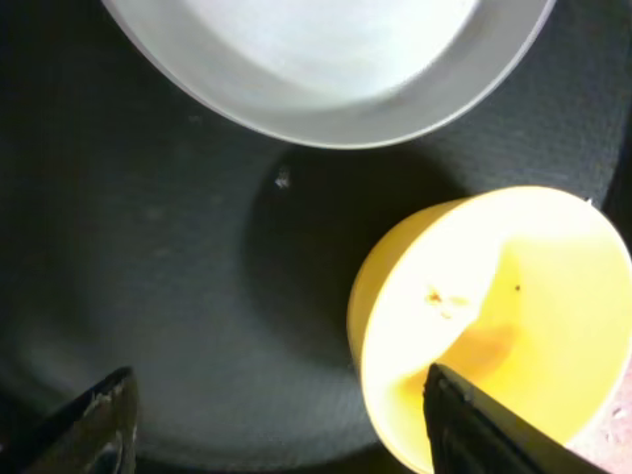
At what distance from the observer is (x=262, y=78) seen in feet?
0.548

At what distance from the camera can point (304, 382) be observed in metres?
0.203

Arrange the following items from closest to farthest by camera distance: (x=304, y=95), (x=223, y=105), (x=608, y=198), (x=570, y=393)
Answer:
1. (x=223, y=105)
2. (x=304, y=95)
3. (x=570, y=393)
4. (x=608, y=198)

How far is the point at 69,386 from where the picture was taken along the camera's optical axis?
17.2cm

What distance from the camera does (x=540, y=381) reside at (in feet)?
0.671

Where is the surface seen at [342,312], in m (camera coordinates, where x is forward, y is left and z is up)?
(0.201, -0.012, -0.035)

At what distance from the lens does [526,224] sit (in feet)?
0.634

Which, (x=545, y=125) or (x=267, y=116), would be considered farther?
(x=545, y=125)

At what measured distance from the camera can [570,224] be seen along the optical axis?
0.177m

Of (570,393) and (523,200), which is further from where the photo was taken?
(570,393)

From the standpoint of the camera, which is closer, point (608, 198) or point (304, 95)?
point (304, 95)

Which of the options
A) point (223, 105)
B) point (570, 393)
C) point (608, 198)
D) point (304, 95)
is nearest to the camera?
point (223, 105)

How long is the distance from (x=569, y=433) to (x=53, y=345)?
8.60 inches

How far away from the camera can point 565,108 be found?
0.212 meters

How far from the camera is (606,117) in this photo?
21.9 centimetres

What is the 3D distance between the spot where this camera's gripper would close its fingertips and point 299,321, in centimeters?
10.1

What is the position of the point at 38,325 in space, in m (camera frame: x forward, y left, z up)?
(0.164, 0.112, -0.036)

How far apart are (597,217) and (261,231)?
13.0 cm

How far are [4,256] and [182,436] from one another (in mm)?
109

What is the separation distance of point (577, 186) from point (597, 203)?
0.053 feet

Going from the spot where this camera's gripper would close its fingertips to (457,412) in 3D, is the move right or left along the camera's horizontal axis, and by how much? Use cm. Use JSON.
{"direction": "right", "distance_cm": 3.4}

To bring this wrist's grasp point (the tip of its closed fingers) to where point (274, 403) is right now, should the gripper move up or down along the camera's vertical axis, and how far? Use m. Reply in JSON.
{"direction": "down", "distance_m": 0.045}

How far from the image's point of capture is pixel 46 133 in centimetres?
15.2

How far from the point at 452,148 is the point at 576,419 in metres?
0.128

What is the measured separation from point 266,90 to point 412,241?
0.081 meters

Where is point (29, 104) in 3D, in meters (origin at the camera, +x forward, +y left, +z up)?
(0.148, 0.105, 0.048)

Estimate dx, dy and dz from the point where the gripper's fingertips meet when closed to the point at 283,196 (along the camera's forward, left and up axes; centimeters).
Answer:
(8.7, 0.6, 5.1)
